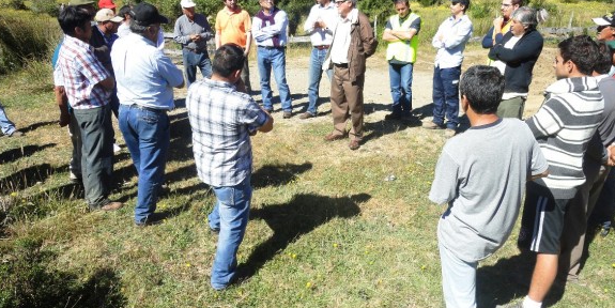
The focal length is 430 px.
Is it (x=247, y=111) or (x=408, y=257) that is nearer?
(x=247, y=111)

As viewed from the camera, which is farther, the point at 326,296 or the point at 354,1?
the point at 354,1

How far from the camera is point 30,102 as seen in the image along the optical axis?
890 centimetres

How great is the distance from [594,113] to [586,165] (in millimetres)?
782

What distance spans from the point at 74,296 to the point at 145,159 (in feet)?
4.10

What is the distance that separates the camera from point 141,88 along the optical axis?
3788 millimetres

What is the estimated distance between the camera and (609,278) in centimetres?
349

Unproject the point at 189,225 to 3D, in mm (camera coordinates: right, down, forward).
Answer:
(-1151, 698, 4301)

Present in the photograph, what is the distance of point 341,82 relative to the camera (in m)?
5.77

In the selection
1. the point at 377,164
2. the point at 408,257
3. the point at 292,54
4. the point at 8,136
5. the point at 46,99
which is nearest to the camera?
the point at 408,257

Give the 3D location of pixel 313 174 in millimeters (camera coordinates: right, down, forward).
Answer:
(83, 259, 5381)

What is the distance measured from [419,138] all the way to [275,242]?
324cm

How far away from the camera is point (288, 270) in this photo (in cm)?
366

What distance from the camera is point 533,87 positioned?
9.62 metres

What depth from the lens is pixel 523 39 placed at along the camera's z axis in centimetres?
436

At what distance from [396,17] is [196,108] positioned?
4512 millimetres

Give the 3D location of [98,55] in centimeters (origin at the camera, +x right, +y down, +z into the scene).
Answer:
(-243, -116, 516)

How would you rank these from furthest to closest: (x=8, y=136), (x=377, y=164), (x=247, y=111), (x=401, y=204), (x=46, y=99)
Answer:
(x=46, y=99), (x=8, y=136), (x=377, y=164), (x=401, y=204), (x=247, y=111)

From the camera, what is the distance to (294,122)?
722cm

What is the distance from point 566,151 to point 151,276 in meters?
3.23

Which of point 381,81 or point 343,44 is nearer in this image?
point 343,44

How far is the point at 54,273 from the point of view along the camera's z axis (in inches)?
137

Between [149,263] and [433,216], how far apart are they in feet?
9.05
